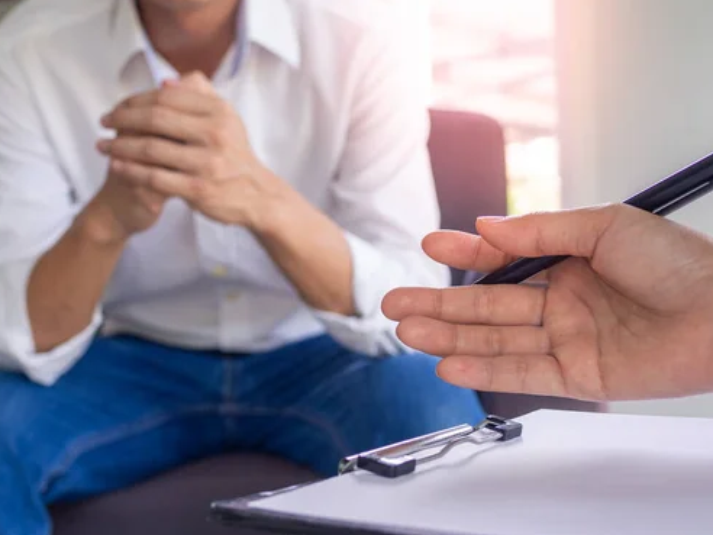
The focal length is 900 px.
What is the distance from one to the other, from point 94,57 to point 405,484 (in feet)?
2.57

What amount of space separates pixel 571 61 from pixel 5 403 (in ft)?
2.42

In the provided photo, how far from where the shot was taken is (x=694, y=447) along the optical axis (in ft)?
1.08

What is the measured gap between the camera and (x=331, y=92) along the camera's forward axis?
0.93m

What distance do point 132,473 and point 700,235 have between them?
1.78 ft

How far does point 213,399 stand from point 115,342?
0.38 ft

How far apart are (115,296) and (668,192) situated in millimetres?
654

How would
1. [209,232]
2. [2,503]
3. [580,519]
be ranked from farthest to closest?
[209,232], [2,503], [580,519]

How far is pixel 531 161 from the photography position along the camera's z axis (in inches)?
43.2

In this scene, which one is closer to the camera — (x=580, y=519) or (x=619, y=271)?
(x=580, y=519)

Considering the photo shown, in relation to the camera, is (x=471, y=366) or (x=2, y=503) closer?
(x=471, y=366)

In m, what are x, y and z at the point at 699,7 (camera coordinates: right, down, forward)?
(0.38, -0.28, 0.97)

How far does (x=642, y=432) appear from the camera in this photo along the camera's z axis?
355 millimetres

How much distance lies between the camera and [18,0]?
150 centimetres

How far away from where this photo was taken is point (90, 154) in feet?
3.10

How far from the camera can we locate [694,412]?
38.5 inches

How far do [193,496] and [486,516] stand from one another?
0.51 m

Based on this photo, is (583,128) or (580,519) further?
(583,128)

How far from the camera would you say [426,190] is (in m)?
0.92

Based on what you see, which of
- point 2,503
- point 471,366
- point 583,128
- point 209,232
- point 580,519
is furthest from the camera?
point 583,128

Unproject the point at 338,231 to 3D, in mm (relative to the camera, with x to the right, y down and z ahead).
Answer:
(-16, -33, 808)

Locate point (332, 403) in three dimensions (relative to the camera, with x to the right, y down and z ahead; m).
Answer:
(-0.02, 0.12, 0.77)

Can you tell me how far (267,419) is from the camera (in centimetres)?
83
